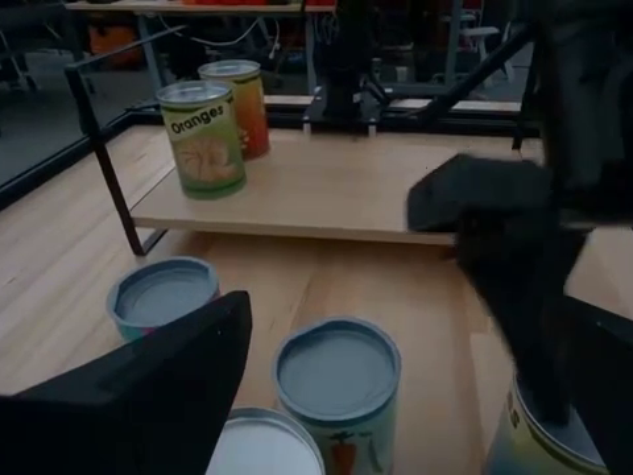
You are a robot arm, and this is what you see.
Q: Relative to the gripper in the camera image, which side does the orange can at pixel x=234, y=71 occupy, left or right?
A: left
Q: If two balls were rolled at equal speed straight from the camera, one to the blue-lidded can at pixel x=339, y=362 and one to the orange can at pixel x=234, y=71, which object would be hit later, the blue-lidded can at pixel x=339, y=362 or the orange can at pixel x=234, y=71?
A: the orange can
Q: Taking x as the pixel column, increasing rightward, which object would argmax over x return: the orange can at pixel x=234, y=71 or the blue-lidded can at pixel x=339, y=362?
A: the blue-lidded can
